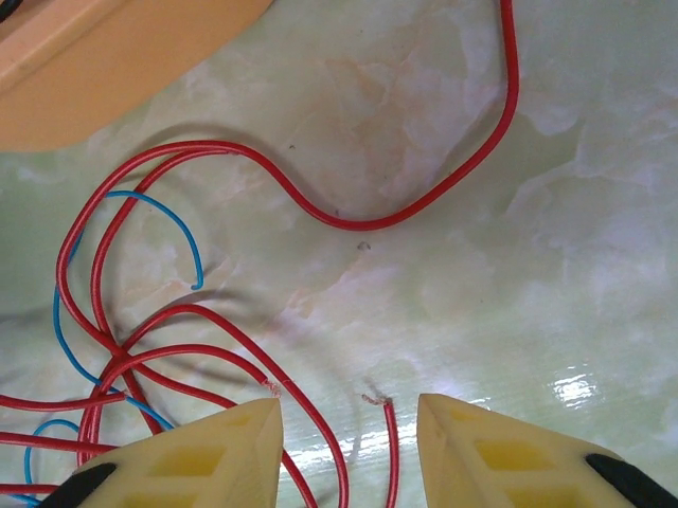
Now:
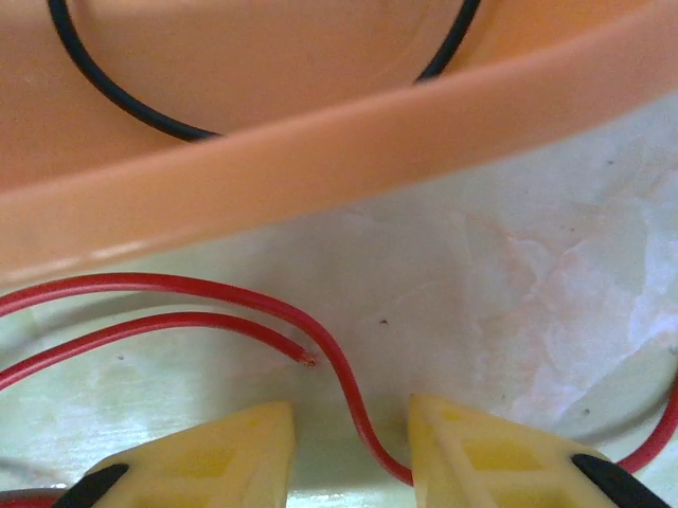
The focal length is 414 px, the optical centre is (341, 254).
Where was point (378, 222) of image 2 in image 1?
[271, 83]
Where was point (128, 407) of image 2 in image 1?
[161, 240]
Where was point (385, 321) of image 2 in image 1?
[292, 146]
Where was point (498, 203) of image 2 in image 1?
[344, 45]
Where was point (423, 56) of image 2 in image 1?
out of view
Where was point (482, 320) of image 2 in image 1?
[355, 127]
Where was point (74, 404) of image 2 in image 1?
[134, 245]
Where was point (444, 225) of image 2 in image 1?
[313, 72]
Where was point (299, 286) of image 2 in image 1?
[235, 138]
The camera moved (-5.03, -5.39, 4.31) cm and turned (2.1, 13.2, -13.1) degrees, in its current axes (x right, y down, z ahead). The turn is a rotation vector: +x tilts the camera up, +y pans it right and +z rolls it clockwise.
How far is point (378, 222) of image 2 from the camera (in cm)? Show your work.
Match in image 1: (271, 83)
Lens distortion: small
Without the rotation = (271, 83) rotated by (-2.1, -13.2, 13.1) degrees = (212, 68)
Disparity in x = 212 - 378 = -166 px
Pixels from centre = 212 - 341 = -129 px
Depth = (focal length * move right - pixels from centre * move ahead) / disparity = (414 * (-5.03) - (-129) * 4.31) / (-166) = (-2082.42 - (-555.99)) / (-166) = -1526.43 / (-166) = 9.2 cm
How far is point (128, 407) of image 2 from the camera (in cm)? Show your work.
Match in image 1: (161, 240)
Lens distortion: small
Without the rotation = (161, 240) rotated by (-2.1, -13.2, 13.1) degrees = (42, 196)
Disparity in y = 196 - 407 = -211 px
Pixels from centre = 196 - 254 = -58 px
Depth = (focal length * move down - pixels from centre * move ahead) / disparity = (414 * (-5.39) - (-58) * 4.31) / (-211) = (-2231.46 - (-249.98)) / (-211) = -1981.48 / (-211) = 9.4 cm
